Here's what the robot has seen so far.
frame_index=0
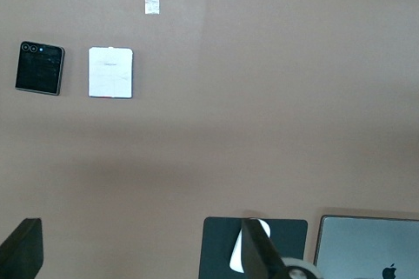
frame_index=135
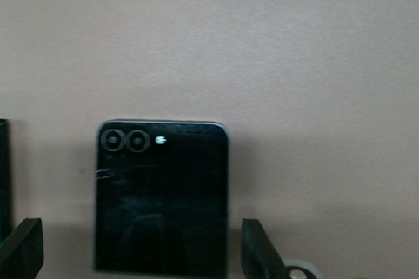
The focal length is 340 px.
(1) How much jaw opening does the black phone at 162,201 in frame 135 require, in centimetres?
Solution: 6.9cm
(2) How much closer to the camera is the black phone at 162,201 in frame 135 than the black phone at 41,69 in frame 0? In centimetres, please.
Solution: 39.3cm
